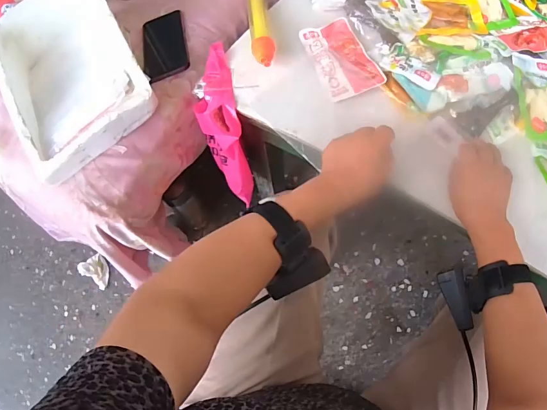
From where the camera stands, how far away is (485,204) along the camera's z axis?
15.15 inches

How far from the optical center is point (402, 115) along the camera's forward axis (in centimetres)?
46.8

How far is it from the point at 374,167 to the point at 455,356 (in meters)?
0.25

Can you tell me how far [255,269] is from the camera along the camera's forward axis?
0.35m

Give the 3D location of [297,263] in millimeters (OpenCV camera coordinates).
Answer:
(23, 58, 391)

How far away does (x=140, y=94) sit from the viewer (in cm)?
53.9

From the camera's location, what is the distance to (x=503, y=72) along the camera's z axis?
1.536 feet

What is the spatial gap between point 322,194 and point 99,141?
1.175 feet

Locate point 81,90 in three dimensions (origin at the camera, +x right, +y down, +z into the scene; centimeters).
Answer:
(-31.6, -19.0, 56.6)

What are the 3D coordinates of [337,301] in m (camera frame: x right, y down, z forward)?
(0.143, 0.218, 0.869)

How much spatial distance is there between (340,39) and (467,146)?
0.25 metres

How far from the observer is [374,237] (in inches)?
36.26

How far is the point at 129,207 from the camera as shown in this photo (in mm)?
579

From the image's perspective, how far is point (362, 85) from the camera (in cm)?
49.8

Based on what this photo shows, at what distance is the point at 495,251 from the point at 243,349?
0.30m

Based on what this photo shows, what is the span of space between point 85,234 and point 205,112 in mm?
261

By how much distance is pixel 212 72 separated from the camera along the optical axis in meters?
0.54
